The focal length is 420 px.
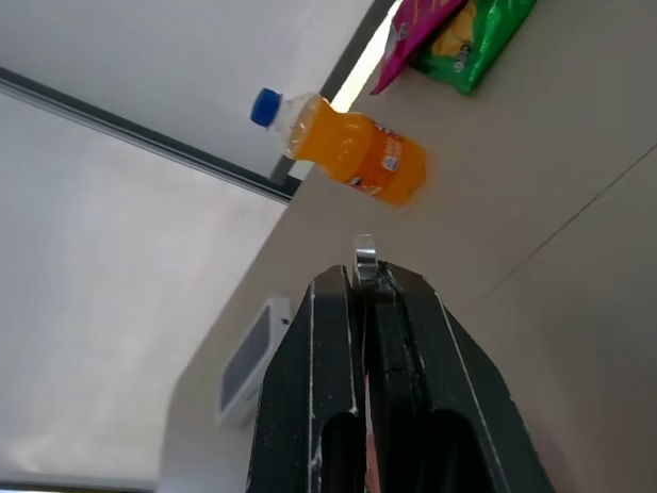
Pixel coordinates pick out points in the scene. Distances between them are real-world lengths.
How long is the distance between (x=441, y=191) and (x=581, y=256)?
14.7cm

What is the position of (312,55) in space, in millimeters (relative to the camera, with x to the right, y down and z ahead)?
(-25, -304, 676)

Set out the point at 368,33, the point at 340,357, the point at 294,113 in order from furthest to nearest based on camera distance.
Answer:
the point at 368,33
the point at 294,113
the point at 340,357

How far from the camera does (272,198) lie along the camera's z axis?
844mm

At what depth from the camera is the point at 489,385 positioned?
0.202ft

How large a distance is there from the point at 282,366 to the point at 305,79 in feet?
2.298

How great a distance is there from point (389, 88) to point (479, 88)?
16.3cm

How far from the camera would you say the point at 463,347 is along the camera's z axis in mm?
66

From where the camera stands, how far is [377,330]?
0.070 meters

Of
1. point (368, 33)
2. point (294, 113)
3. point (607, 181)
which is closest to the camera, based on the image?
point (607, 181)

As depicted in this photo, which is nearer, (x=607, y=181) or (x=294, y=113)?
(x=607, y=181)

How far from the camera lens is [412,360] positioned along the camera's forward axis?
0.213 feet

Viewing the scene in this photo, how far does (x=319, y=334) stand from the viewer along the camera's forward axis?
0.068m

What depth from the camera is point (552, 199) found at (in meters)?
0.268

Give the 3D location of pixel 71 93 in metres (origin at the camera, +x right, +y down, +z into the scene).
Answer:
(-0.436, -0.261, 0.709)

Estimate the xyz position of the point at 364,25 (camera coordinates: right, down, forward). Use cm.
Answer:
(5.5, -33.6, 64.4)

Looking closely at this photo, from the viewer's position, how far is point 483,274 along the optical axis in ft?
0.974

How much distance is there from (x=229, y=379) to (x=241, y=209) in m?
0.416

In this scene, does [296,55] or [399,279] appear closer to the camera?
[399,279]

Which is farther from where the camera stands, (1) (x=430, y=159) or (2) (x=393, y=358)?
(1) (x=430, y=159)

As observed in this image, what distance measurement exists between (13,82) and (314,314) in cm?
86.8

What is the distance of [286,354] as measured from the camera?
6.9 centimetres

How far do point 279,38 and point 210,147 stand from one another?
234mm
